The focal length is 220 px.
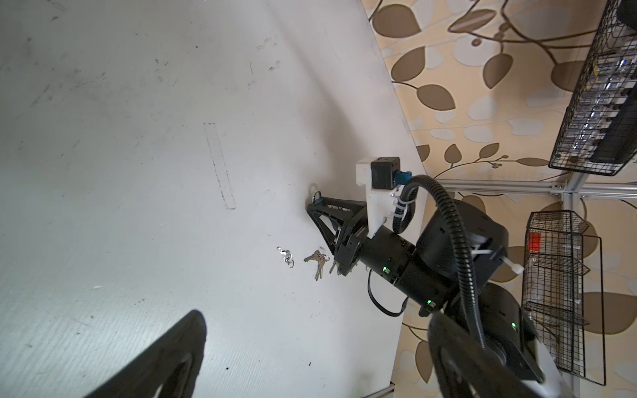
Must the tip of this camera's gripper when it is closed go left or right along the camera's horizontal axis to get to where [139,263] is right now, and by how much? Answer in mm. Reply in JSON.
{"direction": "left", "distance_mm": 155}

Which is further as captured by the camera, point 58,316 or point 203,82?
point 203,82

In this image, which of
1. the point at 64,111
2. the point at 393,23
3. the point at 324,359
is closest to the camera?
the point at 64,111

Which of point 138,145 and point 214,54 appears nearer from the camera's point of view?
point 138,145

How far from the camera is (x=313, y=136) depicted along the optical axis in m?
0.356

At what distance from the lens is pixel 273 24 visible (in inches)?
11.14

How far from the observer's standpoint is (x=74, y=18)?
15.6 cm

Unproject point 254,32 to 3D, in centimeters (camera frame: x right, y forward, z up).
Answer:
(-7.5, 26.3, 18.5)

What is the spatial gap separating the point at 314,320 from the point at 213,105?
13.62 inches

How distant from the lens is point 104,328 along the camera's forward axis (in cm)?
18.0

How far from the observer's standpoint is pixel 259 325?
0.299 m

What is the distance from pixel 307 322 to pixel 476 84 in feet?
2.063

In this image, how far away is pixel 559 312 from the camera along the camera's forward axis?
601 mm

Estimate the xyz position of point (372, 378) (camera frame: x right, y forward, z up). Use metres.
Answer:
(0.149, 0.604, -0.458)

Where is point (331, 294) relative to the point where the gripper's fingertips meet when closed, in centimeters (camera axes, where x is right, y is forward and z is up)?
(2.6, 33.0, -11.9)

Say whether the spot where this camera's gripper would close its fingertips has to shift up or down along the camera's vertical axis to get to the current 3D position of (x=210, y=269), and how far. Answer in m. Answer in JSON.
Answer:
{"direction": "down", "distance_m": 0.021}

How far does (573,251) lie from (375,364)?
0.646m

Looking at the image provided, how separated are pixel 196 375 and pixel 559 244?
957 mm

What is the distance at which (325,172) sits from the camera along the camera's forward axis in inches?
15.23

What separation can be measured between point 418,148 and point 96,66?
2.769ft

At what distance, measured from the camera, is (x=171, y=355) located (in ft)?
0.243

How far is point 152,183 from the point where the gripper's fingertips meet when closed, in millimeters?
190

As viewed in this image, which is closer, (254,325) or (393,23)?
(254,325)

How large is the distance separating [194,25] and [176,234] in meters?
0.190

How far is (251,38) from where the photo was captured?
26.1cm

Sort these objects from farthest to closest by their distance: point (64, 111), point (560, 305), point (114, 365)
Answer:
1. point (560, 305)
2. point (114, 365)
3. point (64, 111)

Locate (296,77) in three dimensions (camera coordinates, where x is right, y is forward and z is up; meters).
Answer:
(-0.031, 0.320, 0.164)
